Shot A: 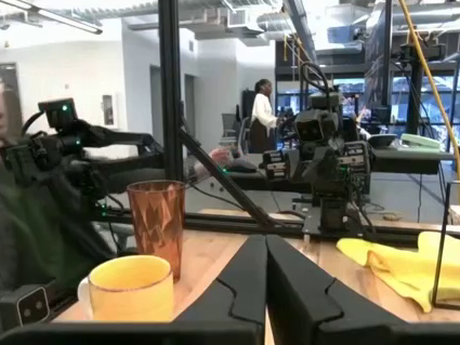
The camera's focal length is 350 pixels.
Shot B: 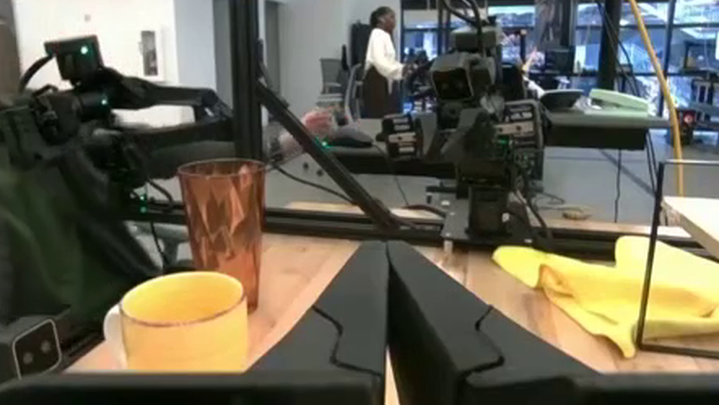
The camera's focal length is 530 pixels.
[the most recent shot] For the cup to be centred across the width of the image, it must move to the right.
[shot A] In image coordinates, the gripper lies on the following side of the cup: right.
